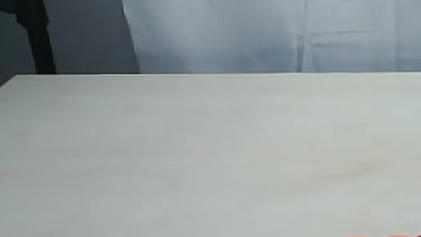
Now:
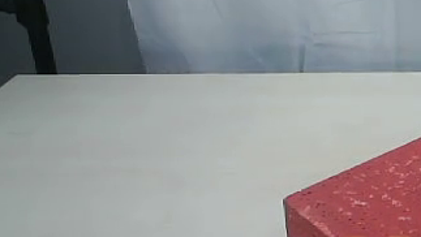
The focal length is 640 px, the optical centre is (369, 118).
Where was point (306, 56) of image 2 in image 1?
[305, 56]
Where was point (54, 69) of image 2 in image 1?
[53, 69]
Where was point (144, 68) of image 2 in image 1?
[138, 69]
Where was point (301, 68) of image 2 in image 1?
[300, 68]
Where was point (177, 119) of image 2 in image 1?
[177, 119]
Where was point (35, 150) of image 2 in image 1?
[35, 152]
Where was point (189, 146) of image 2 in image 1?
[189, 147]
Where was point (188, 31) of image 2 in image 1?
[187, 31]
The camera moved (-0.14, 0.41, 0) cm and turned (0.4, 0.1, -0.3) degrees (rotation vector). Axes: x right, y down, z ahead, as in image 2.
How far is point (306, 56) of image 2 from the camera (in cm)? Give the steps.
Same point in image 1: (305, 56)
Lens distortion: small
Corrected for the turn = (305, 56) rotated by (-0.4, -0.1, 0.3) degrees = (304, 60)
Shift in y = 60 − 56 = 4 px, too small to triangulate
Depth by eye ≈ 74.5 cm
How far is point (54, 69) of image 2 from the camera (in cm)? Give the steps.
Same point in image 1: (53, 69)
Lens distortion: small
Corrected for the turn = (53, 69) rotated by (-0.4, -0.1, 0.3) degrees = (52, 72)
Shift in y = 72 − 69 = 3 px, too small to triangulate
Depth by eye ≈ 77.6 cm
